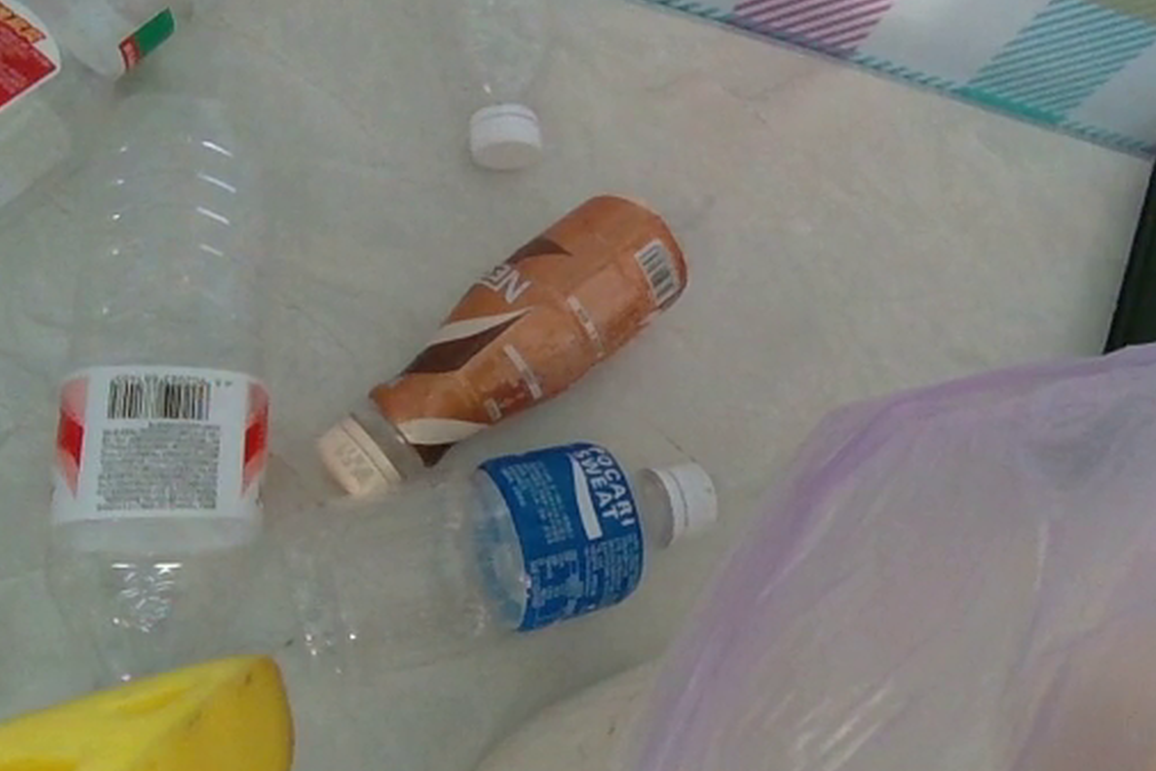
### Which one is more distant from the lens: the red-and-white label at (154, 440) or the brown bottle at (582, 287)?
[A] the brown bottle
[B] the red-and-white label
[A] the brown bottle

